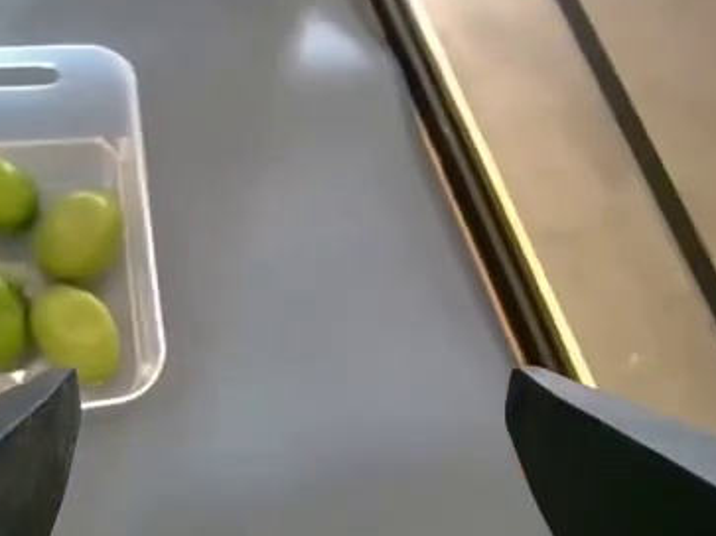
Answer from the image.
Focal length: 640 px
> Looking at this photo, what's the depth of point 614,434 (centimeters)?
approximately 8.7 cm
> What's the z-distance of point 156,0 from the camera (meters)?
approximately 0.454 m
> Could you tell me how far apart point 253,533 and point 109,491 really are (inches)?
approximately 3.3 in
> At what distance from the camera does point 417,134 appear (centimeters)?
approximately 48.4 cm
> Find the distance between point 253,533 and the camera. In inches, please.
approximately 13.9 in
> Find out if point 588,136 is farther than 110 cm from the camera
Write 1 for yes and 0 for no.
1
